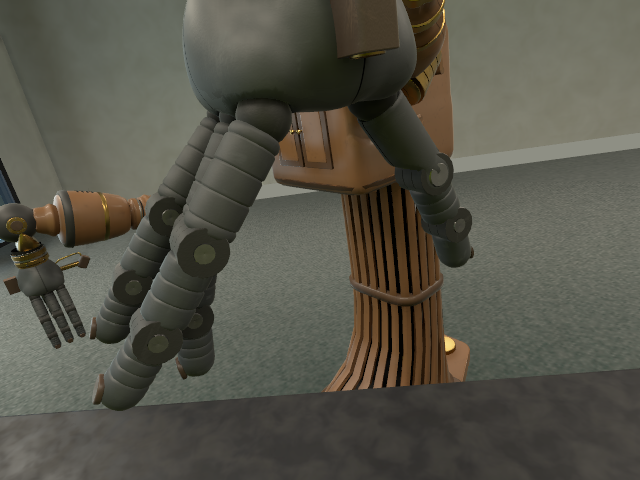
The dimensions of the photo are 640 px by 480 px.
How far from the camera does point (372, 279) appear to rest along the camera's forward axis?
1168 mm

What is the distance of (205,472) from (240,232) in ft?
11.089

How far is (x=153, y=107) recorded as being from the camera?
17.596 ft

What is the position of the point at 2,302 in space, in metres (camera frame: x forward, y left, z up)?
(3.195, 2.521, -0.496)

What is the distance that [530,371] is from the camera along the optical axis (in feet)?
5.436

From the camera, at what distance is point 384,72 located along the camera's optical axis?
14.6 centimetres

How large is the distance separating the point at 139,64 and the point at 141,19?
52.2 cm

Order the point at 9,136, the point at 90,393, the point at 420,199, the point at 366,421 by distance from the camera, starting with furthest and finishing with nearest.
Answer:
the point at 9,136, the point at 90,393, the point at 366,421, the point at 420,199

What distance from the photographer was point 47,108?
5458mm

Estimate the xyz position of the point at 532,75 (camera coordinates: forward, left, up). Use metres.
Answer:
(4.928, -2.602, 2.014)

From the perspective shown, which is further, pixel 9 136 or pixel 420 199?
pixel 9 136

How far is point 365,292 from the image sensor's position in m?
1.204

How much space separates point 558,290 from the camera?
7.092ft

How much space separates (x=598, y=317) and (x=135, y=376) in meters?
2.268

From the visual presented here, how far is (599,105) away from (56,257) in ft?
21.248

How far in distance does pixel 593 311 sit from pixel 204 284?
2.296 m

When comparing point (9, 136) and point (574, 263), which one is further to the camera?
point (9, 136)

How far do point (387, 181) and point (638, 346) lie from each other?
1552 mm

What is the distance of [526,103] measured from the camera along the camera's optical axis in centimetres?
505.2

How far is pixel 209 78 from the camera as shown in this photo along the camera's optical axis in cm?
13.4

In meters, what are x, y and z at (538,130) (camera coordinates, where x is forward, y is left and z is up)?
(5.163, -2.804, 1.405)

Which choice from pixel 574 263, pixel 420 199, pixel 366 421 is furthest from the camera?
pixel 574 263

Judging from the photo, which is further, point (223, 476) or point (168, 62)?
point (168, 62)
